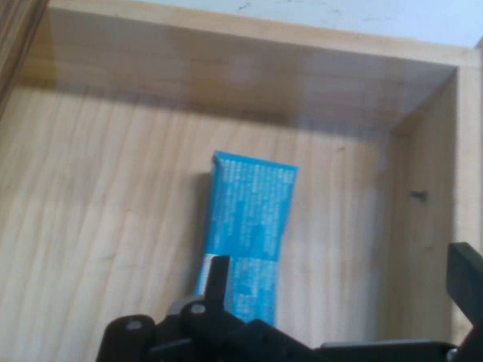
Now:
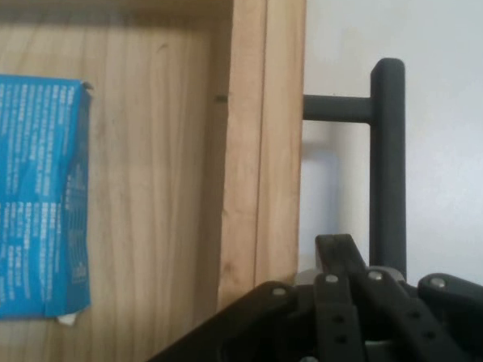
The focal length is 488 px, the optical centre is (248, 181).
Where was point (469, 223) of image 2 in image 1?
out of view
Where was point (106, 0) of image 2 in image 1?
[304, 109]
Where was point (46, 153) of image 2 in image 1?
[273, 220]
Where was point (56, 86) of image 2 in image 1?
[281, 169]
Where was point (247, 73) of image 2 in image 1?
[470, 175]
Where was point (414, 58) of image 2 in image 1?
out of view
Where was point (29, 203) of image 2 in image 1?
[259, 259]
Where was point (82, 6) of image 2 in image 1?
[280, 111]
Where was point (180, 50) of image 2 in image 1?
[355, 154]
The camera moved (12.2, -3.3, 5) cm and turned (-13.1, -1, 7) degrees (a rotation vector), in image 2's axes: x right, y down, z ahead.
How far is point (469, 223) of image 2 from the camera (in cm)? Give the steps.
Match in image 1: out of view, so can't triangulate
Depth by eye ≈ 30.8 cm
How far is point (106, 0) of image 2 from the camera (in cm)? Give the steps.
Match in image 1: (304, 109)
Lens distortion: small
Corrected for the turn = (304, 109) rotated by (13.1, 1, -7) degrees = (300, -19)
Parallax in x = 300 - 106 = 194 px
Pixels from centre = 300 - 248 = 52 px
Depth = (focal length · move right - pixels from centre · move ahead) / parallax = (488 · 12.2 - 52 · 5) / 194 = (5953.6 - 260) / 194 = 5693.6 / 194 = 29.3 cm
